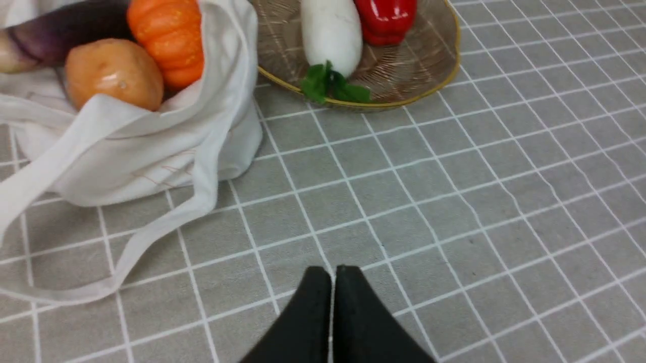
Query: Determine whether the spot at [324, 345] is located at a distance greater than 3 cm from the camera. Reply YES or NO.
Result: YES
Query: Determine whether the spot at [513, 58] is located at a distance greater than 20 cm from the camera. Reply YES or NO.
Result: YES
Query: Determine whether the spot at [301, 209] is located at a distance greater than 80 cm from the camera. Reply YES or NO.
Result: NO
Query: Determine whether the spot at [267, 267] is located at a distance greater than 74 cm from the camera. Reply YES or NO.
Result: NO
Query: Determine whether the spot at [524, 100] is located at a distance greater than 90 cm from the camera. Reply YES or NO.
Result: NO
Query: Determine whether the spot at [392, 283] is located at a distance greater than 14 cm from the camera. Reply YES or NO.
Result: YES
